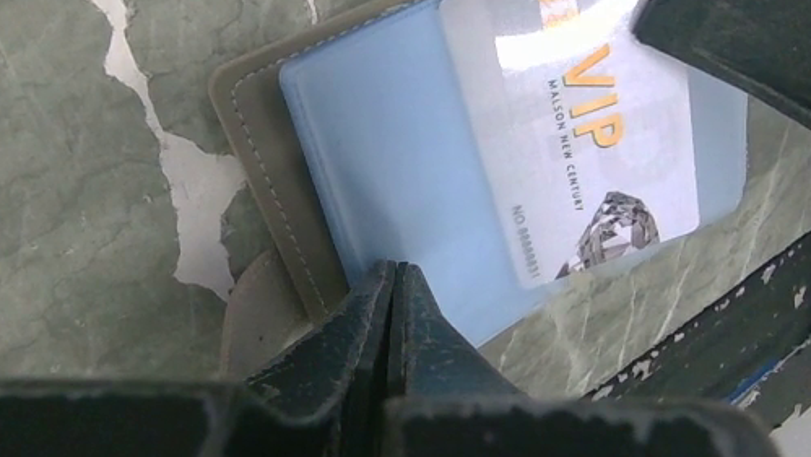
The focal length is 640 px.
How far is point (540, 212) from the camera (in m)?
0.167
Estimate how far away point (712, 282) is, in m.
0.254
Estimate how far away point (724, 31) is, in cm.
13.8
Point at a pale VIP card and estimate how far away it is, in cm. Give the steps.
Pixel: (577, 108)
Endpoints: (478, 141), (686, 78)
Apparent size = √((686 - 478)² + (141 - 78)²) = 217 px
True size ≈ 5.6 cm
Depth = focal length · true size / apparent size = 640 · 5.6 / 217 = 16.5 cm
